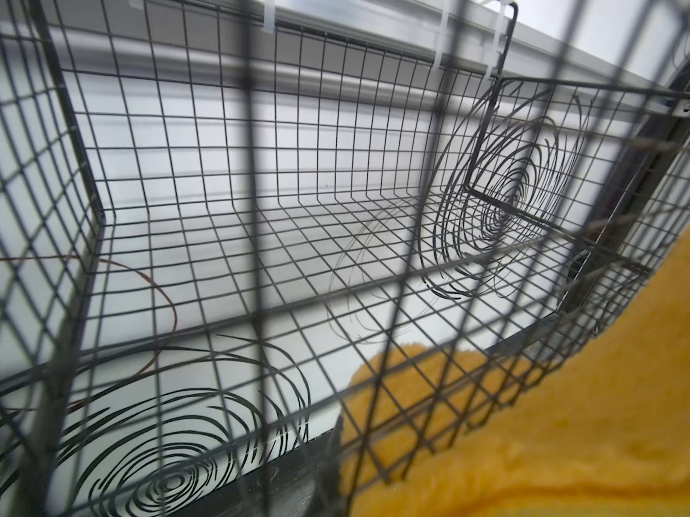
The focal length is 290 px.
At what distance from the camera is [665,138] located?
0.444m

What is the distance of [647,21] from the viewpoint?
0.335 meters

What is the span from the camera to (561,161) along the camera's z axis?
40.4 centimetres

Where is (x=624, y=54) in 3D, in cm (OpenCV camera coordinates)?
(34.8, -23.7, 34.3)

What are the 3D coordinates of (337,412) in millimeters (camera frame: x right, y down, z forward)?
(-9, 191, 381)

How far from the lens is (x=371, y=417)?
0.280 feet

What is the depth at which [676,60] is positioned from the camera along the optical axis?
0.409 metres

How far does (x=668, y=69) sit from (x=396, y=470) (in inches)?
26.03

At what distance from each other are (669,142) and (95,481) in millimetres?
829

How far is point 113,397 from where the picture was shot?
0.764ft

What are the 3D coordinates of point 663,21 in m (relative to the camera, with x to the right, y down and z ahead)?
(0.411, -0.286, 0.354)

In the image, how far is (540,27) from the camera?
0.265m

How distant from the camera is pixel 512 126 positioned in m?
0.323

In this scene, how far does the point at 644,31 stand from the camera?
13.54 inches
